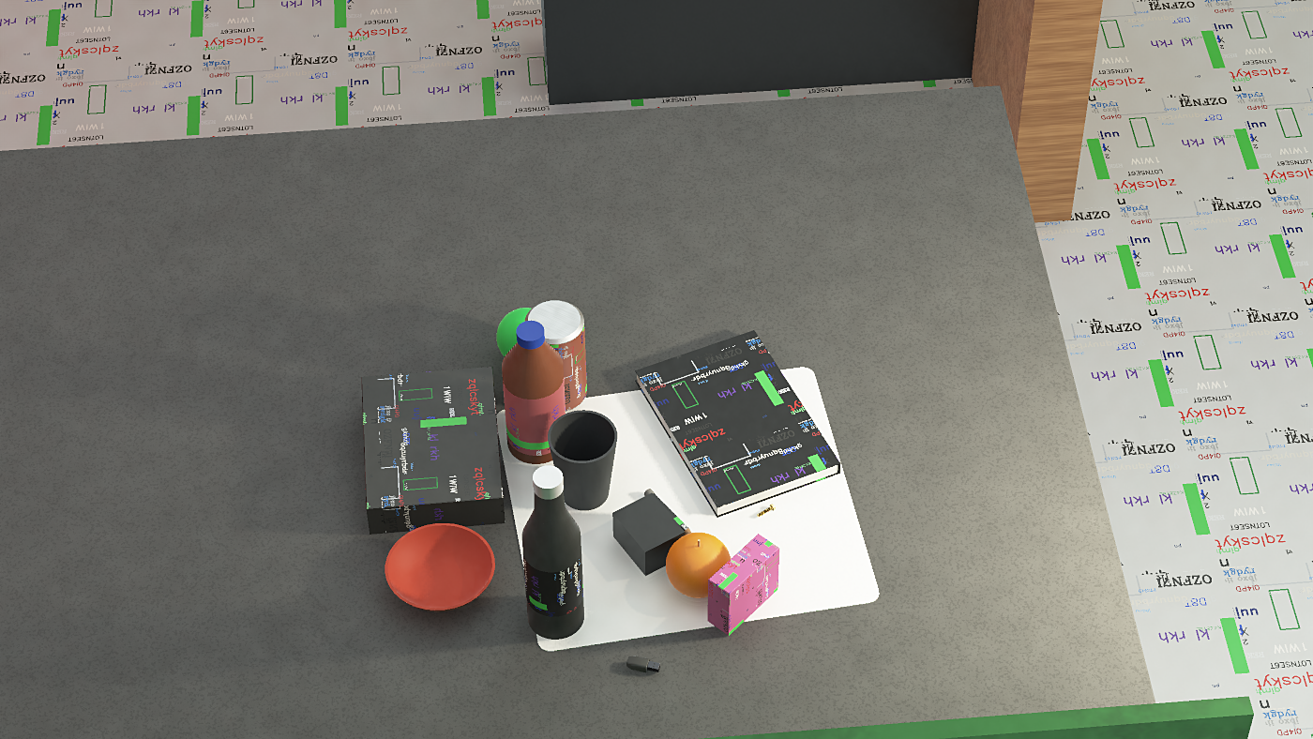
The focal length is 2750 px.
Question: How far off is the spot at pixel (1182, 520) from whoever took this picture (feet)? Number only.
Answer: 13.5

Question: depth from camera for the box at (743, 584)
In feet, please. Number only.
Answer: 9.3

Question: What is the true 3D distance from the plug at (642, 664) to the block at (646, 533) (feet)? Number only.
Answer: 0.5

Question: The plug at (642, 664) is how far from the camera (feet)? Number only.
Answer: 9.4

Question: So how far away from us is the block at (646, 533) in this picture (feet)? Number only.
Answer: 9.6

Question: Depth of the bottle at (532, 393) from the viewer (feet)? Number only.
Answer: 9.7

